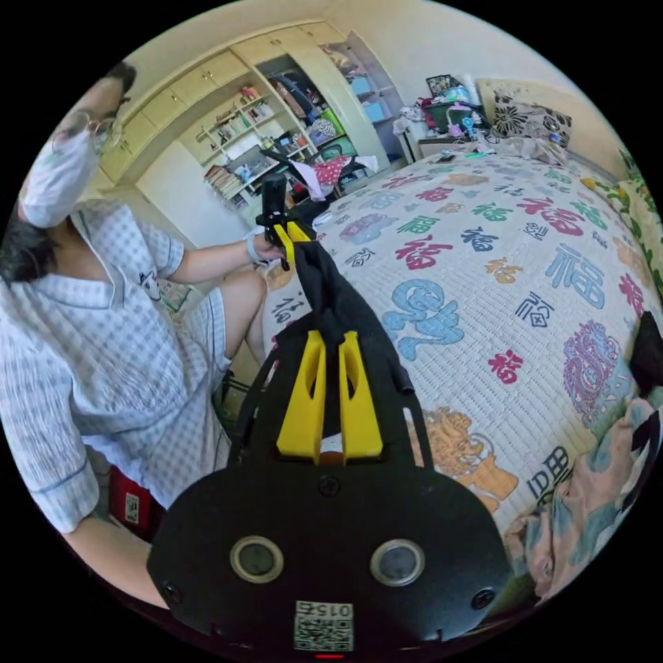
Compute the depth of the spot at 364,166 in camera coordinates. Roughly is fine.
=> About 100 centimeters.
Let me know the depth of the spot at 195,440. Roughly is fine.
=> Approximately 27 centimeters.
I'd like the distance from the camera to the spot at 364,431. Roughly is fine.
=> The spot at 364,431 sits about 6 centimeters away.
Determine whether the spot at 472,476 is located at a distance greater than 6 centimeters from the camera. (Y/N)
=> Y
